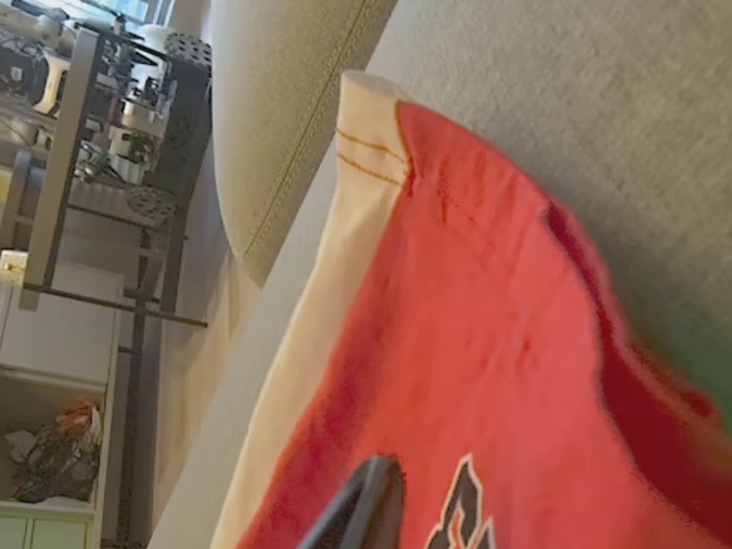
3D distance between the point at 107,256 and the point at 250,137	2.75 m
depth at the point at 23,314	2.76 m
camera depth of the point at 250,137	0.56 m
